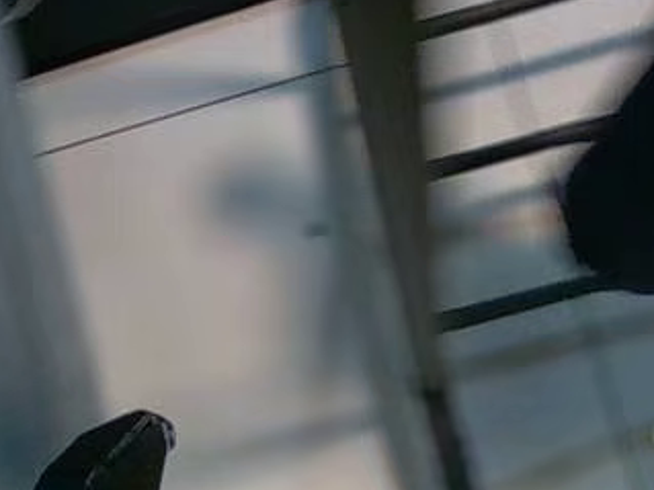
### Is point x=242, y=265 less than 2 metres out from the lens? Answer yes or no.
Yes.

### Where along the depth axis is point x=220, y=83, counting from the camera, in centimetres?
83.7 centimetres from the camera.

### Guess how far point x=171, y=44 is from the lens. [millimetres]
Close to 855 millimetres.

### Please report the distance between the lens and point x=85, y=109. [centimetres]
Its depth is about 85.0 centimetres.

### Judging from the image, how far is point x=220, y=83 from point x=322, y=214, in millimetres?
approx 173 millimetres

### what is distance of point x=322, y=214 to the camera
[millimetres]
776 millimetres from the camera.

